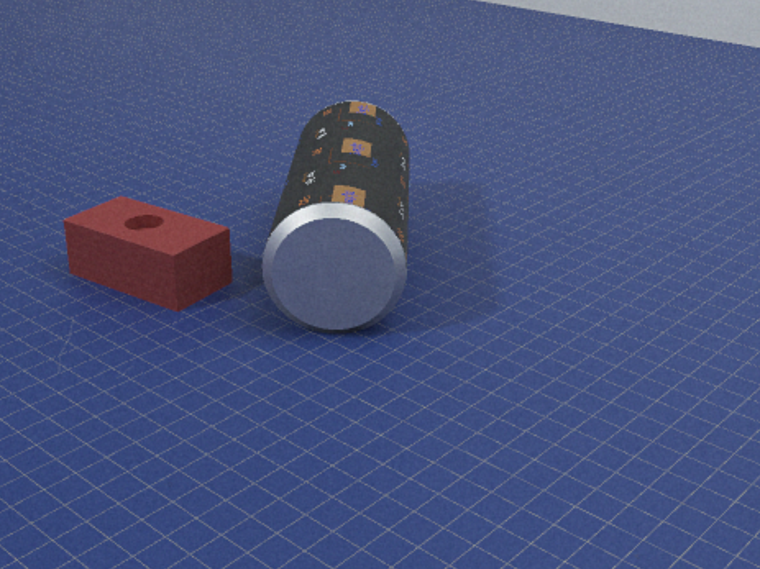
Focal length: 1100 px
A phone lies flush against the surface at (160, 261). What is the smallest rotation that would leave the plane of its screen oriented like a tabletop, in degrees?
89°
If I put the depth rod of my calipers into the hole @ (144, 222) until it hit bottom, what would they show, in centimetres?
0.6cm
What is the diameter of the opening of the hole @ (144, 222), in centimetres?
1.6cm
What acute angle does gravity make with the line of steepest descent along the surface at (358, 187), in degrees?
72°
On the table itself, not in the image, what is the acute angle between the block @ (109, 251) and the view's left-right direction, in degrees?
35°
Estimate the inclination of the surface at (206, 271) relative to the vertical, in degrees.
0°
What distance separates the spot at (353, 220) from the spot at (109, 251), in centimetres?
11.3cm
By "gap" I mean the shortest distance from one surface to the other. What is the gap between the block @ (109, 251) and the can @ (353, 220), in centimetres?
1.9cm
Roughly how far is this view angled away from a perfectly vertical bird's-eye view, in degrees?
64°
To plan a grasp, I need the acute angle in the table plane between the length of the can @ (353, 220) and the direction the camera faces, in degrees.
2°
